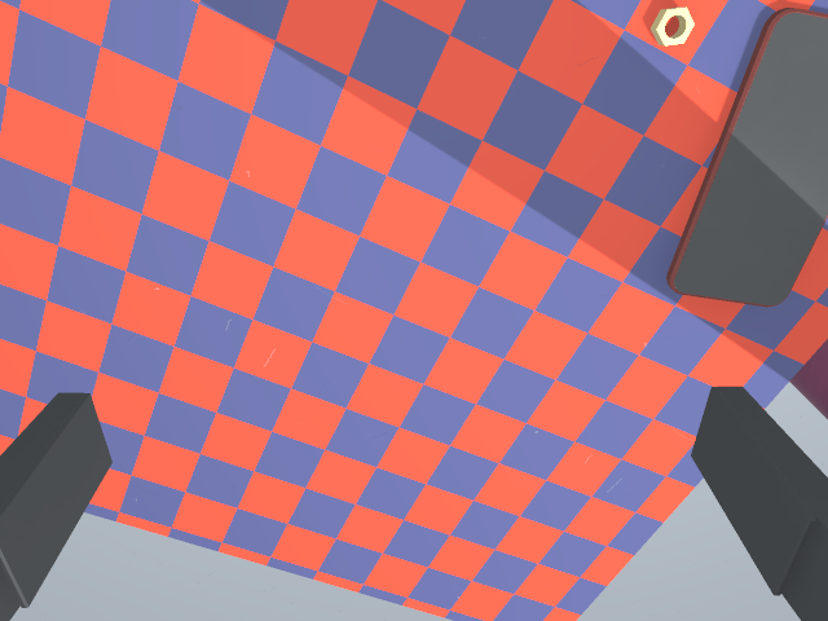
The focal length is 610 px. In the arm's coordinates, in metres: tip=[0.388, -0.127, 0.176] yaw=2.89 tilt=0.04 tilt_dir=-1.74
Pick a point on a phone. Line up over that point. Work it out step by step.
Phone: at (763, 174)
Where the gripper would land: (403, 134)
Gap right in the picture ≈ 0.196 m
Gap up in the picture ≈ -0.019 m
Picture right, in the arm's axes = (cos(yaw), sin(yaw)) = (cos(2.89), sin(2.89)) = (-0.969, 0.249)
Picture up, in the arm's axes = (-sin(yaw), cos(yaw)) = (-0.249, -0.969)
Move = gap right × picture right + gap up × picture up = 0.196 × (-0.969, 0.249) + (-0.019) × (-0.249, -0.969) = (-0.185, 0.067) m
Goal = tip + move = (0.388, -0.127) + (-0.185, 0.067) = (0.203, -0.060) m
Length of the move = √((-0.185)² + 0.067²) = 0.197 m
Lined up to begin with (within 0.02 m)? 0.197 ≥ 0.02, so no
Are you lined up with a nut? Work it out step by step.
Nut: at (682, 30)
Where the gripper would land: (403, 134)
Gap right in the picture ≈ 0.137 m
Gap up in the picture ≈ 0.052 m
Picture right, in the arm's axes = (cos(yaw), sin(yaw)) = (cos(2.89), sin(2.89)) = (-0.969, 0.249)
Picture up, in the arm's axes = (-sin(yaw), cos(yaw)) = (-0.249, -0.969)
Move = gap right × picture right + gap up × picture up = 0.137 × (-0.969, 0.249) + 0.052 × (-0.249, -0.969) = (-0.146, -0.016) m
Goal = tip + move = (0.388, -0.127) + (-0.146, -0.016) = (0.242, -0.143) m
Length of the move = √((-0.146)² + (-0.016)²) = 0.147 m
Lined up (within 0.02 m)? 0.147 ≥ 0.02, so no
